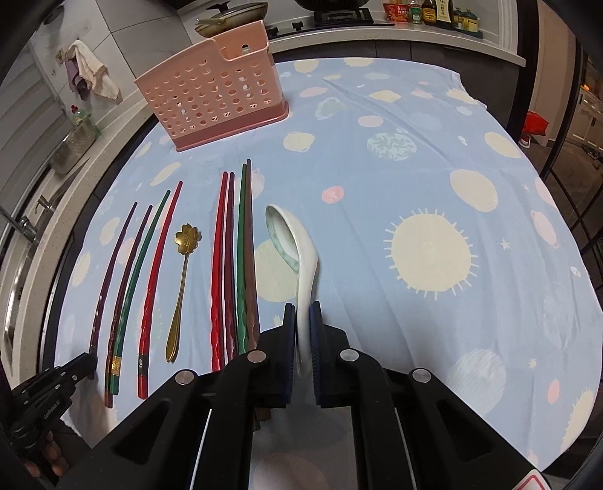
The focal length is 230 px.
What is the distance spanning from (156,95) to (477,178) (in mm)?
392

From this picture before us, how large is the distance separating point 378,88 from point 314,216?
27.4 centimetres

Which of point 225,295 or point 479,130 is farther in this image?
point 479,130

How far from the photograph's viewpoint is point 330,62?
363 mm

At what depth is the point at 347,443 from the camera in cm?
9.8

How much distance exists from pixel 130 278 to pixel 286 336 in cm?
20.4

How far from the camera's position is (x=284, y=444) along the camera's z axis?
0.340ft

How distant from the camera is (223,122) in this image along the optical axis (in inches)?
10.63

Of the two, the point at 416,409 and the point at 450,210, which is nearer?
the point at 416,409

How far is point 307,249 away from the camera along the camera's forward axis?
152 millimetres

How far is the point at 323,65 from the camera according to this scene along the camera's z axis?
36.3 cm

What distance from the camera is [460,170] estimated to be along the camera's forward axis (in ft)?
0.570

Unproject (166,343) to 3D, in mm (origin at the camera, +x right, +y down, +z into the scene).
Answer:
(-108, 71, 151)

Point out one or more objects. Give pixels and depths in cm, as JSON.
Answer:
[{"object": "gold flower-headed spoon", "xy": [184, 271], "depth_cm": 18.2}, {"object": "white ceramic spoon", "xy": [298, 249], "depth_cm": 15.1}, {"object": "basket", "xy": [215, 98], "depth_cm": 23.6}, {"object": "blue planet-print cloth", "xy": [433, 170], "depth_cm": 17.9}]

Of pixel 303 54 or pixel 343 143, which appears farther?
pixel 303 54

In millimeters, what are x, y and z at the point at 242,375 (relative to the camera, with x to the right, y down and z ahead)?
(-18, 37, 62)

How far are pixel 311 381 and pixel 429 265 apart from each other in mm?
105

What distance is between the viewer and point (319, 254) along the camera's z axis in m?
0.162
